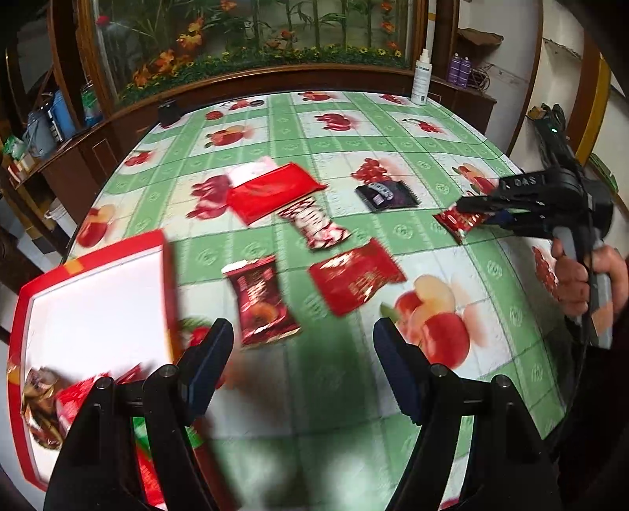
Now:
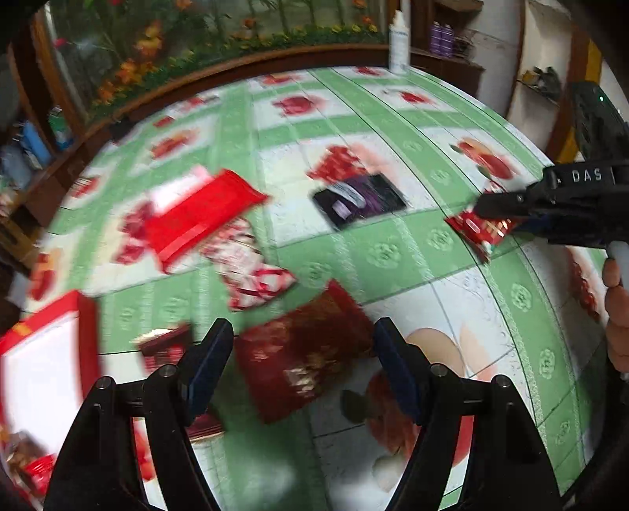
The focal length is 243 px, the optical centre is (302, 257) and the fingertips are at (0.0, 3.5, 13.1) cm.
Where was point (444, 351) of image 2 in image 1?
[441, 290]
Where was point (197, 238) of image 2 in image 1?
[276, 204]
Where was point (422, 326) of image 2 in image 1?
[426, 273]
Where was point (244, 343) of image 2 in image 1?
[318, 269]
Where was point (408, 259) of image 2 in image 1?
[418, 235]
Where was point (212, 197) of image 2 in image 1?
[285, 179]
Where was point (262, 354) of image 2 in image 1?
[331, 274]
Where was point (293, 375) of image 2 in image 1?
[353, 287]
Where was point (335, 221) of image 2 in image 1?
[373, 206]
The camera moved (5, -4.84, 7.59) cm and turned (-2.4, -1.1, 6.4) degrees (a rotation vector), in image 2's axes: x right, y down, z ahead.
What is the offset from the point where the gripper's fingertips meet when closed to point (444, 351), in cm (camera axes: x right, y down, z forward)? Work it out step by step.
Match in image 1: (441, 290)
Lens distortion: too large to triangulate
Depth ≈ 11.7 cm
Right of the camera ≈ 8.3 cm
Down from the camera ≈ 5.5 cm
From the fingertips = (right, down, depth) − fingertips = (8.3, 5.5, 11.7) − (0.0, 3.5, 13.1) = (8.3, 2.0, -1.4) cm
If I closed now, would that point be between the fingertips? no
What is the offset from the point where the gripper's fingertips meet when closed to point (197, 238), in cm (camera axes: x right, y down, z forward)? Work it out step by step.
Match in image 1: (276, 204)
Lens distortion: too large to triangulate
Depth ≈ 17.5 cm
Right of the camera ≈ -8.2 cm
Down from the camera ≈ -1.5 cm
From the fingertips = (right, down, depth) − fingertips = (-8.2, -1.5, 17.5) − (0.0, 3.5, 13.1) = (-8.2, -5.0, 4.4) cm
If I closed now, would that point be between the fingertips? no
